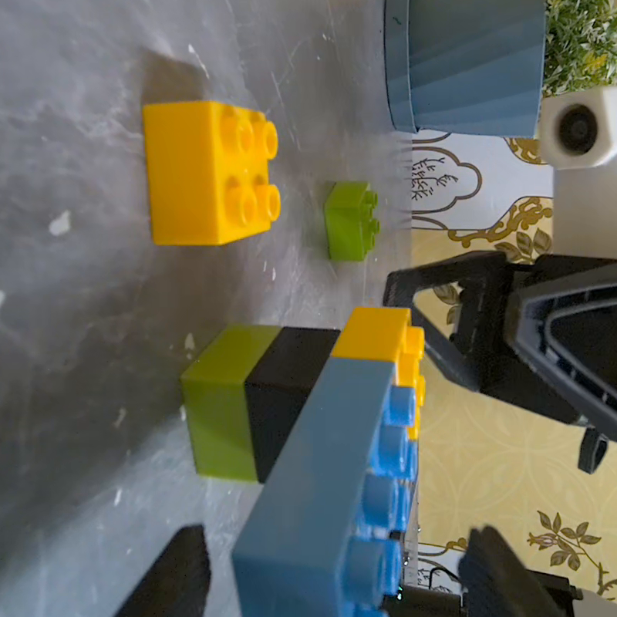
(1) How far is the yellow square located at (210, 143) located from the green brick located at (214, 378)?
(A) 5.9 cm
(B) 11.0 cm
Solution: A
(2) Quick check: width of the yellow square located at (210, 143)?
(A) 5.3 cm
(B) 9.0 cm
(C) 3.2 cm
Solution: C
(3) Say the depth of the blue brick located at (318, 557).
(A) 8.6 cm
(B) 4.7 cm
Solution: A
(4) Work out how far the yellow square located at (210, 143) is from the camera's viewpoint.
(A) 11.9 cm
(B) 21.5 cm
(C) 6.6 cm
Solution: A
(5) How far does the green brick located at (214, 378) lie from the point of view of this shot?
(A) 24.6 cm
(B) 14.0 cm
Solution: B
